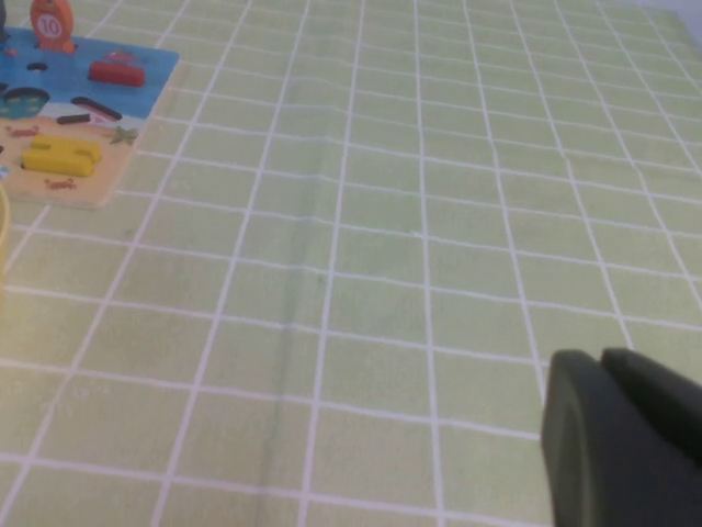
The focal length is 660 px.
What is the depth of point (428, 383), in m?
0.278
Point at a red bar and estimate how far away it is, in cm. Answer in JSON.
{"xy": [103, 71], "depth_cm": 42.1}
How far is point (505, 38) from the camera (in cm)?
57.5
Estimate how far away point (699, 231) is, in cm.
39.3
